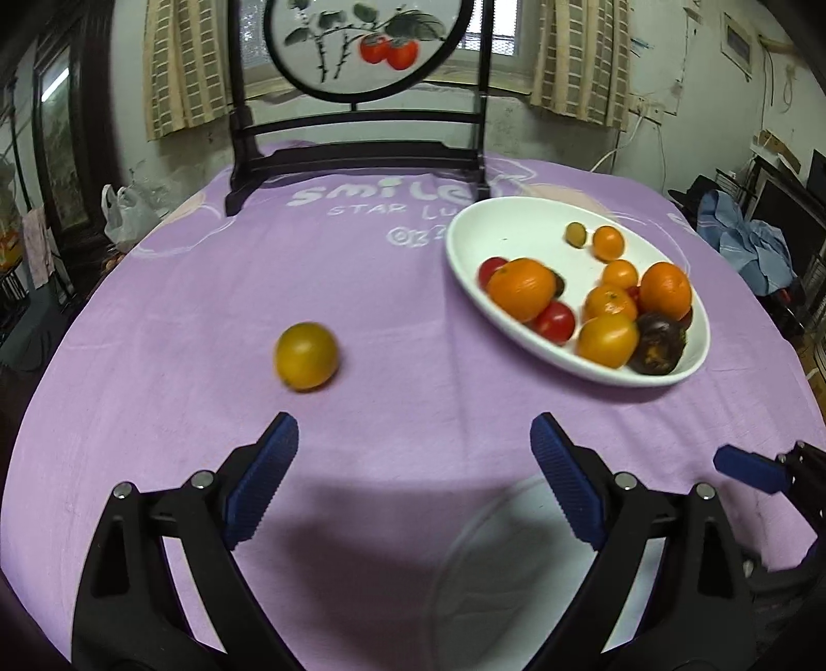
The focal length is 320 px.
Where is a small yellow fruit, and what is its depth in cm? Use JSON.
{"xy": [305, 357], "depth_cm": 16.7}
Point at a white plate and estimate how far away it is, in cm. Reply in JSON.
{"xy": [514, 227], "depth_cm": 31.0}
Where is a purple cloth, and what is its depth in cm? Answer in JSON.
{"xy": [161, 378], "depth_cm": 17.3}
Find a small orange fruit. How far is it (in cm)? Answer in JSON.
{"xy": [523, 287], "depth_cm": 18.0}
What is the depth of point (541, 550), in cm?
11.8
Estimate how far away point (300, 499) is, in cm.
13.5
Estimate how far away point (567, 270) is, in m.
0.275
